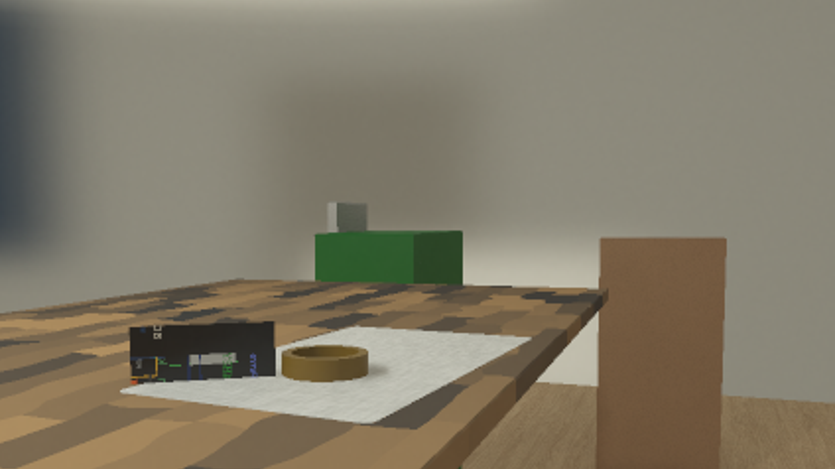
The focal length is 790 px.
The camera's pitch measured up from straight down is 89°.
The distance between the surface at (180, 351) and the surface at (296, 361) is 12.5 cm.
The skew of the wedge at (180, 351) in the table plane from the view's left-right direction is 19°.
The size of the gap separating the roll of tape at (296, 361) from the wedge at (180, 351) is 0.8 cm.
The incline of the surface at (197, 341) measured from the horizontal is 90°.
